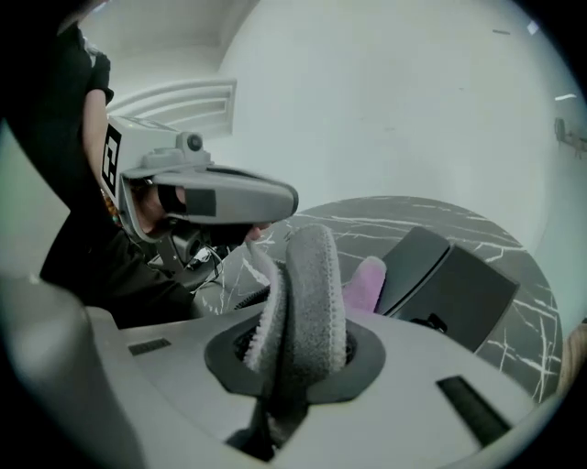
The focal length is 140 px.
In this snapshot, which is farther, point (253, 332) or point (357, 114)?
point (357, 114)

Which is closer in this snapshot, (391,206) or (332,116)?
(391,206)

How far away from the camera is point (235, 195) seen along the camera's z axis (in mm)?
82

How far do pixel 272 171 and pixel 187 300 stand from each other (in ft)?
4.108

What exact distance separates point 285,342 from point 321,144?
3.155 ft

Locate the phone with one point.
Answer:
(450,284)

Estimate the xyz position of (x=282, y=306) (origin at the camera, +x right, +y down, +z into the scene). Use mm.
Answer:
(-8, 43, 76)

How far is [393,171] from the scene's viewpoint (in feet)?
1.826

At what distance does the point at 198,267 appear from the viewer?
1106mm

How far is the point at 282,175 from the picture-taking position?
117.8 centimetres

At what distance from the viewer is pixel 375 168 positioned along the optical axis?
24.25 inches

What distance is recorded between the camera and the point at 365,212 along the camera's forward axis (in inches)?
17.23

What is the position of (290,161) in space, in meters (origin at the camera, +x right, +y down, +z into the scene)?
(-0.051, -0.584, 1.037)

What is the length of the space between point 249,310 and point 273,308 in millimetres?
18

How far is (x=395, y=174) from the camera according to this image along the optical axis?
21.86 inches

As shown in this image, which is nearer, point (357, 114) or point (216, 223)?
point (216, 223)

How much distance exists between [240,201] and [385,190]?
76.2cm

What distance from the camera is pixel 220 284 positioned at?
30.4 centimetres

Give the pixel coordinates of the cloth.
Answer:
(306,284)
